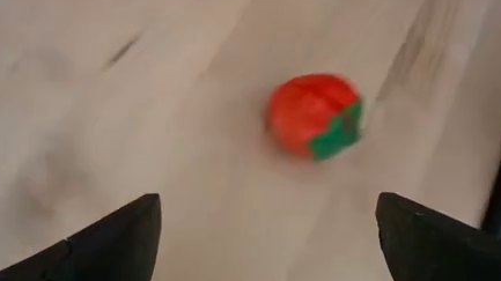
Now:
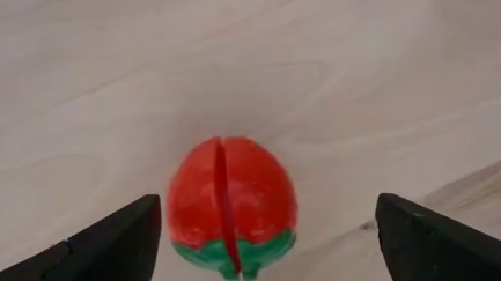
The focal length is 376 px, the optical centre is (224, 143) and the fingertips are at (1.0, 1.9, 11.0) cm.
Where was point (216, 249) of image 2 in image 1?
[335, 122]
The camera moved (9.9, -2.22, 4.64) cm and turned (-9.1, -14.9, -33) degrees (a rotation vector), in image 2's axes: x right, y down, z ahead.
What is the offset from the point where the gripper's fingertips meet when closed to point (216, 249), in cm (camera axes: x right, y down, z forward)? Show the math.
In image 1: (335, 122)
Lens distortion: small
Without the rotation = (335, 122) rotated by (9.1, 14.9, 33) degrees = (459, 161)
Shift in x = 459 - 216 = 243 px
Pixels from centre = 459 - 224 = 235 px
Depth = (focal length * move right - pixels from centre * move ahead) / shift = (376 * 9.9 - 235 * 4.64) / 243 = (3722.4 - 1090.4) / 243 = 2632 / 243 = 10.8 cm
Right of the camera = (x - centre x) * depth / focal length = (216 - 224) * 10.8 / 376 = -0.2 cm
Down from the camera = (y - centre y) * depth / focal length = (249 - 143) * 10.8 / 376 = 3.0 cm
Offset = (right, down, depth) - fingertips = (-0.2, 3.0, 10.8) - (1.0, 1.9, 11.0) = (-1.2, 1.1, -0.2) cm
If I closed now, would that point be between the fingertips? maybe
